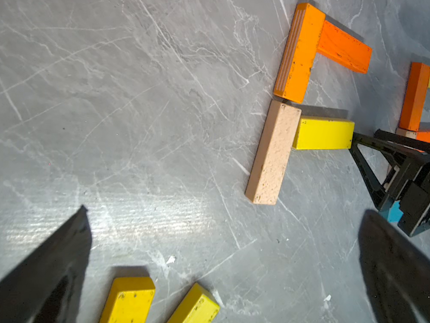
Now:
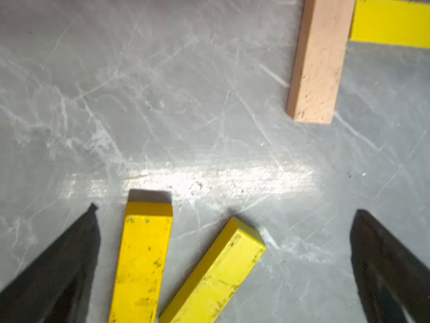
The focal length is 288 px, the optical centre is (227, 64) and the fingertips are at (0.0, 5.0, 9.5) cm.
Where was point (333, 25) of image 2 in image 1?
[285, 134]
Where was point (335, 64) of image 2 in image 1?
[283, 162]
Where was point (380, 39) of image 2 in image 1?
[310, 146]
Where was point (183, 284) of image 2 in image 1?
out of view
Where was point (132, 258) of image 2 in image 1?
out of view
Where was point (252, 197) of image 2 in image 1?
[212, 264]
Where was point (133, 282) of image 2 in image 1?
out of view
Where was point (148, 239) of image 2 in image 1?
[133, 312]
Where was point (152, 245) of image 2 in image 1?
[135, 317]
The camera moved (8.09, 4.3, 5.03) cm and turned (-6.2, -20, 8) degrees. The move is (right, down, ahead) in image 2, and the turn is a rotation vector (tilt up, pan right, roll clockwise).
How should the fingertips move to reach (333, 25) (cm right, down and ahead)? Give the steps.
In image 1: (285, 134)
Lens distortion: small
Without the rotation = (285, 134) rotated by (6.2, 20, -8) degrees = (409, 92)
Parallax in x = 409 - 333 = 76 px
Pixels from centre = 409 - 227 = 182 px
Depth = (focal length * move right - pixels from centre * move ahead) / parallax = (288 * 8.09 - 182 * 5.03) / 76 = (2329.92 - 915.46) / 76 = 1414.46 / 76 = 18.6 cm
Right of the camera = (x - centre x) * depth / focal length = (333 - 227) * 18.6 / 288 = 6.8 cm
Down from the camera = (y - centre y) * depth / focal length = (25 - 64) * 18.6 / 288 = -2.5 cm
Offset = (right, down, depth) - fingertips = (6.8, -2.5, 18.6) - (0.0, 5.0, 9.5) = (6.8, -7.5, 9.1) cm
Between the fingers? no
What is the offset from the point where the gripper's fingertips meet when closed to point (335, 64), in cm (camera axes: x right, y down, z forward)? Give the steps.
In image 1: (283, 162)
Lens distortion: small
Without the rotation = (283, 162) rotated by (6.2, 20, -8) degrees = (409, 123)
Parallax in x = 409 - 335 = 74 px
Pixels from centre = 409 - 227 = 182 px
Depth = (focal length * move right - pixels from centre * move ahead) / parallax = (288 * 8.09 - 182 * 5.03) / 74 = (2329.92 - 915.46) / 74 = 1414.46 / 74 = 19.1 cm
Right of the camera = (x - centre x) * depth / focal length = (335 - 227) * 19.1 / 288 = 7.2 cm
Down from the camera = (y - centre y) * depth / focal length = (64 - 64) * 19.1 / 288 = 0.0 cm
Offset = (right, down, depth) - fingertips = (7.2, 0.0, 19.1) - (0.0, 5.0, 9.5) = (7.2, -5.0, 9.6) cm
Between the fingers? no
